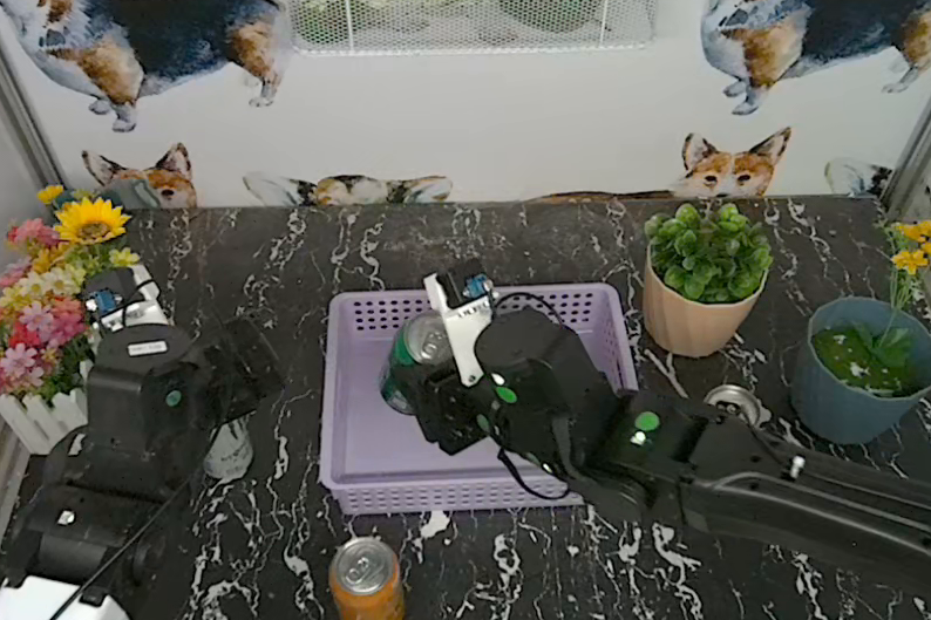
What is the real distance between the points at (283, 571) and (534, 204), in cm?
61.5
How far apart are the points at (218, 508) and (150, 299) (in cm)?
38.2
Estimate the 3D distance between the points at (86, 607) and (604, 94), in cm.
89.0
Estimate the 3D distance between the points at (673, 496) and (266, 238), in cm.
79.8
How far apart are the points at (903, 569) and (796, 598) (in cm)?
45.5
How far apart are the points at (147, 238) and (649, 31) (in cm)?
72.1
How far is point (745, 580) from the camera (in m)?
0.902
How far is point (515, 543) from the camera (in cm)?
92.7
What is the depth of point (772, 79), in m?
1.137
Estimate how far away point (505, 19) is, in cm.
98.2
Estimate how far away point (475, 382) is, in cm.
68.0
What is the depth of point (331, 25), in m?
0.902
